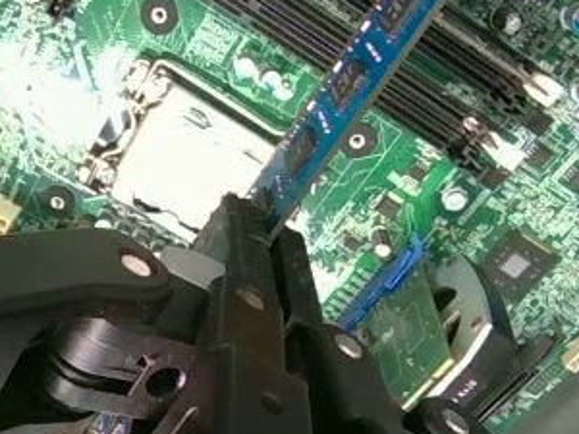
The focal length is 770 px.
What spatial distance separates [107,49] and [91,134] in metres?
0.029

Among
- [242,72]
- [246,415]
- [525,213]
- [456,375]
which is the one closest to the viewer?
[246,415]

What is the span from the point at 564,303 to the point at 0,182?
20.5cm

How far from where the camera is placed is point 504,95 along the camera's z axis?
24.0 cm

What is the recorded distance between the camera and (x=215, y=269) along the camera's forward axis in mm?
140

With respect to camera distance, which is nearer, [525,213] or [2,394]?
[2,394]

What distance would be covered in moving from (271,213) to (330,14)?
97mm

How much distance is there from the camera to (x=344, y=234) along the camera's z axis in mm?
272

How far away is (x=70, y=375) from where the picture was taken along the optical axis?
0.108m

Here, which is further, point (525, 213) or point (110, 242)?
point (525, 213)

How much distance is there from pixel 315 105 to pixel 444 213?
0.109 m

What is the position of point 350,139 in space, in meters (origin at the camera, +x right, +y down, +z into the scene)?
(0.019, -0.025, 0.259)

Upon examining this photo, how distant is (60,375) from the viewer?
0.351 ft

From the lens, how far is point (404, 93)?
9.76 inches

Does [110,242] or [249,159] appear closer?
[110,242]

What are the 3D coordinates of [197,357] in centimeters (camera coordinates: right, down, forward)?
(-1.3, 2.1, 11.0)

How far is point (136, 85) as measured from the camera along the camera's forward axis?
0.249 meters

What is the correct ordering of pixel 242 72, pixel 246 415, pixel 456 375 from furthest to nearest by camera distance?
pixel 242 72, pixel 456 375, pixel 246 415

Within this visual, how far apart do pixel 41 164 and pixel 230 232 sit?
134 mm

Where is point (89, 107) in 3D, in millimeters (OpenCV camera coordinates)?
(-67, -37, 254)

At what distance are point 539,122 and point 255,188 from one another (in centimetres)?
10.0

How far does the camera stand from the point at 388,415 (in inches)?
4.51

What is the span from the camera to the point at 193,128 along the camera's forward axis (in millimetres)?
252
